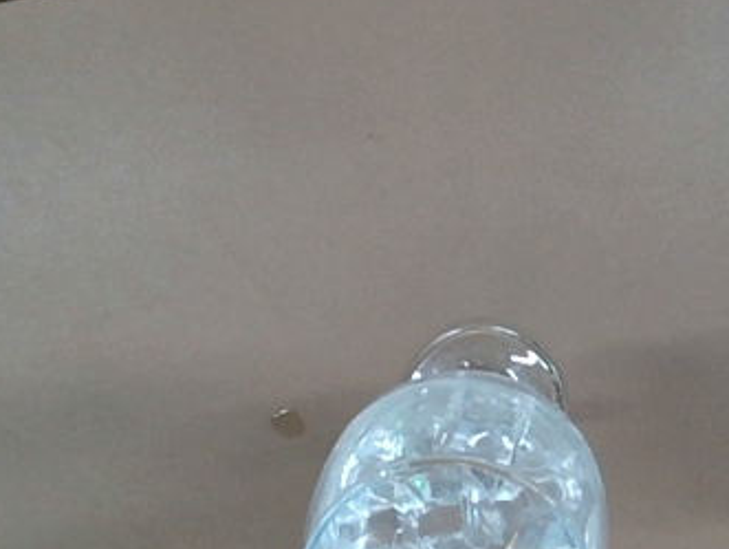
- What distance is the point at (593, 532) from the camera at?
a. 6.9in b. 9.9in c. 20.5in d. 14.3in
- a. 6.9in
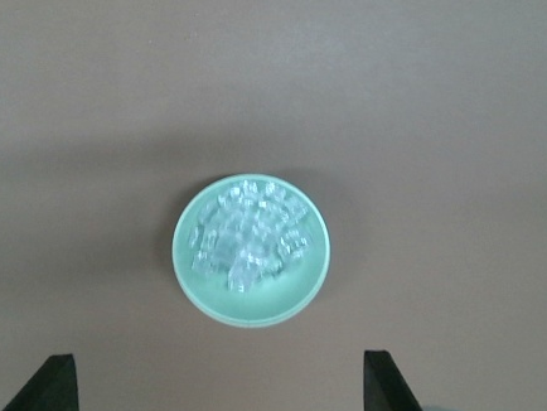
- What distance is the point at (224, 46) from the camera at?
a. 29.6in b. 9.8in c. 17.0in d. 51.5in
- c. 17.0in
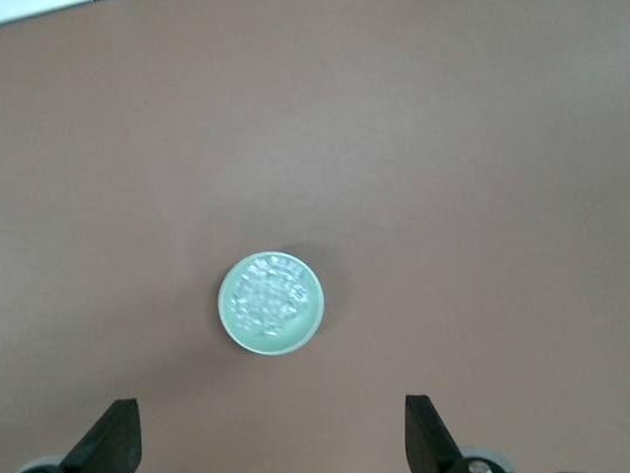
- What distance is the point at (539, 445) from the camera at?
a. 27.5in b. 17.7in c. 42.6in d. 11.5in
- a. 27.5in
